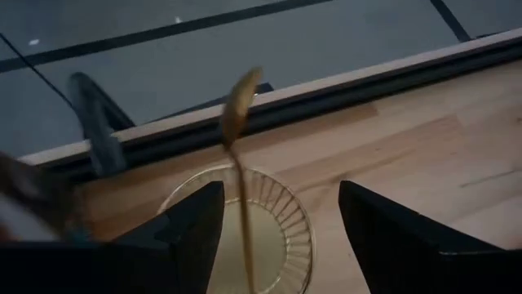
### What distance is the gold spoon from the camera at? Use meters.
0.112m

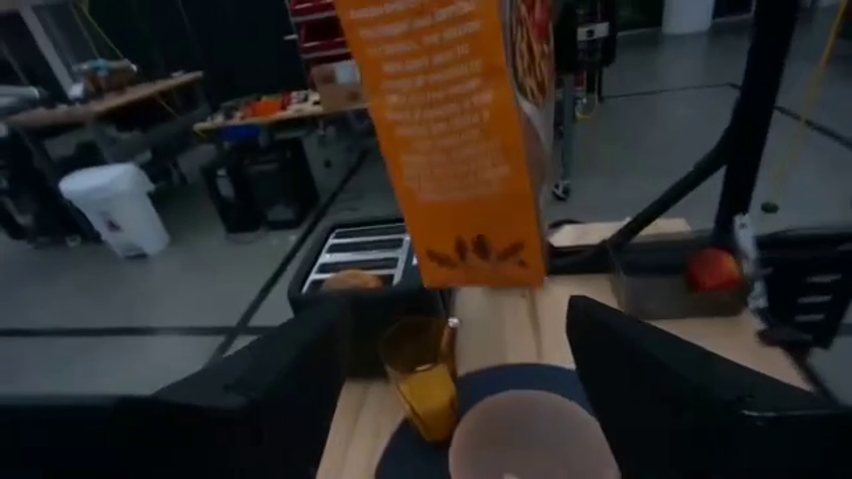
### What distance is the amber tumbler from the camera at? Use meters.
0.531m

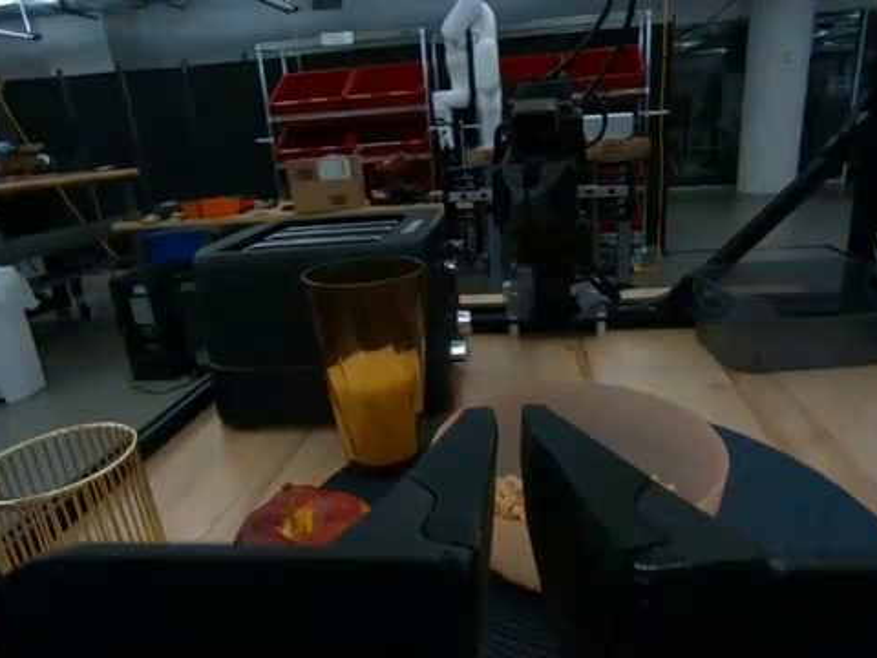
### What distance is the amber tumbler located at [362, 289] from the camera at? Use meters.
0.411m

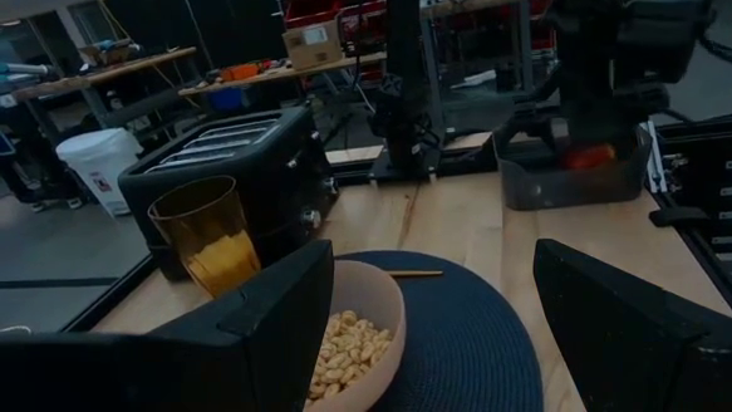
### What distance is the amber tumbler from the camera at? Use meters.
0.414m

